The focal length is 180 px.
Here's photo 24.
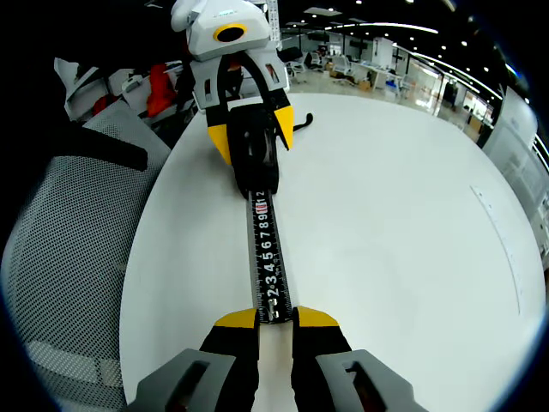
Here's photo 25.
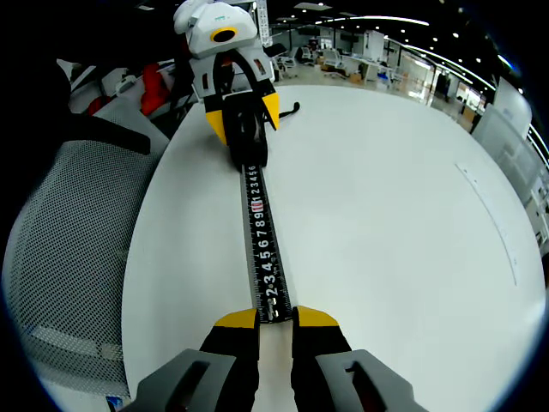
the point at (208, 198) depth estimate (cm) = 20
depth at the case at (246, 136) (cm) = 19
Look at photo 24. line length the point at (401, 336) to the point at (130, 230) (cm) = 34
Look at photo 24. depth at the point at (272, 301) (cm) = 12
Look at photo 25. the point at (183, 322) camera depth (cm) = 12
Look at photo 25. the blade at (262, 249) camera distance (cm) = 15
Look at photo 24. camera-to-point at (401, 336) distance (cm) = 10
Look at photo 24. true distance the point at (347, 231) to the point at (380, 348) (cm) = 11
